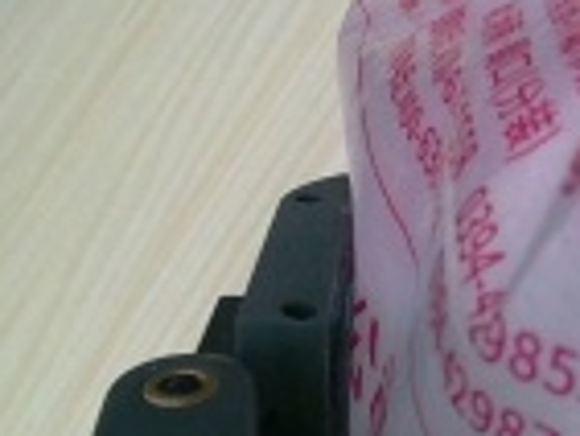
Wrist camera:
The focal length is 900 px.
[INFO] camera range gap point (117, 100) over point (508, 401): 26.8 cm
[INFO] shallower of point (174, 388) and point (117, 129): point (174, 388)
[INFO] measured depth of point (240, 413): 7.3 cm
[INFO] measured depth of point (67, 380): 27.3 cm
[INFO] camera-to-point (294, 302) distance: 8.7 cm
[INFO] point (67, 380) / point (117, 100) distance: 10.5 cm
